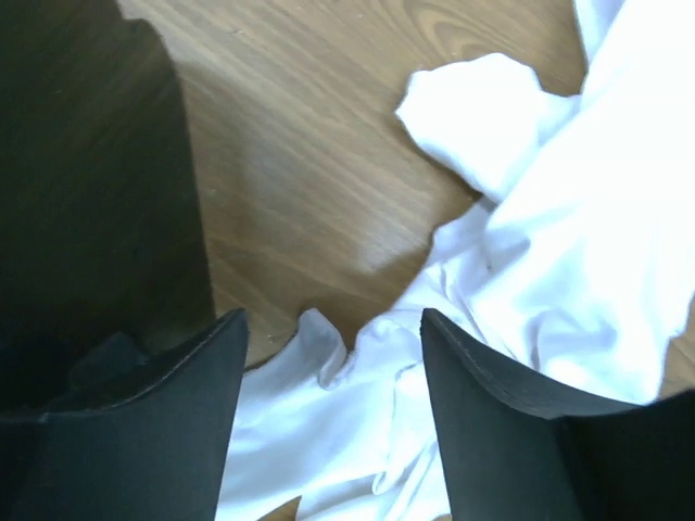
> How far back from the lens is the spot at [445, 246]?
roughly 24.0 cm
> delta depth the spot at [474, 181] vs the spot at [426, 340]?
roughly 8.1 cm
> How far into the scene is the spot at [54, 236], counting from the camera?
roughly 23.0 cm
> From where this photo was taken, how far away is the spot at [205, 321]?
roughly 24.6 cm
> The spot at [106, 218] is less than 15 cm from camera, true? Write 1 for yes and 0 for no.
0
